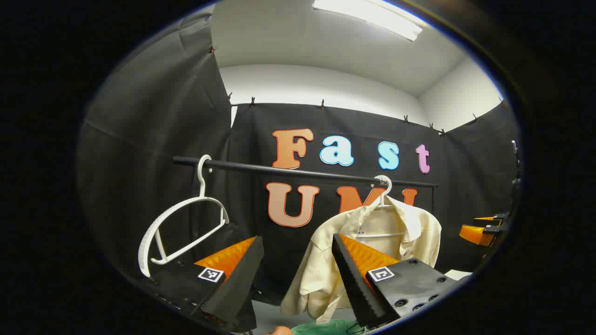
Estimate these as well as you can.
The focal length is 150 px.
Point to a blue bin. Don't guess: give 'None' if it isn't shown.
None
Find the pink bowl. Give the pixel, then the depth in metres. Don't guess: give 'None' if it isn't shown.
None
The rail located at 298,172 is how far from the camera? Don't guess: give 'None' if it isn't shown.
0.308m.
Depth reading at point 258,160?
0.976m.
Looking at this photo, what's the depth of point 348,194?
0.894m.
